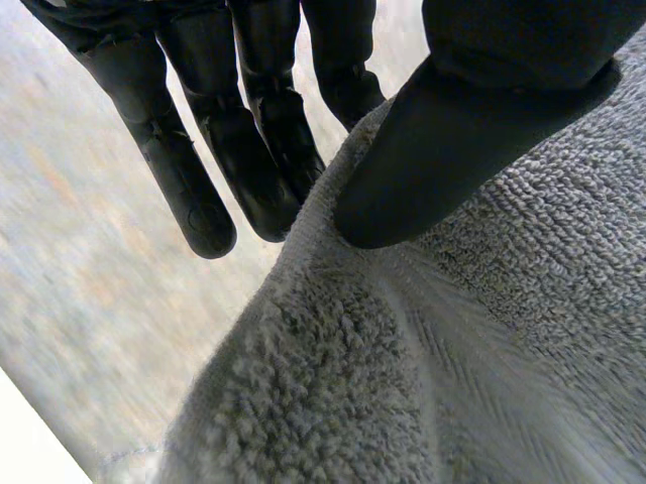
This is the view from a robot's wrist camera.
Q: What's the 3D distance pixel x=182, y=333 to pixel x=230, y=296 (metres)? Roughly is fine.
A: 0.10 m
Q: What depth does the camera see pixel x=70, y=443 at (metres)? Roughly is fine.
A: 0.61 m
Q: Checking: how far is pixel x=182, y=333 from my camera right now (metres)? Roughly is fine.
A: 0.65 m
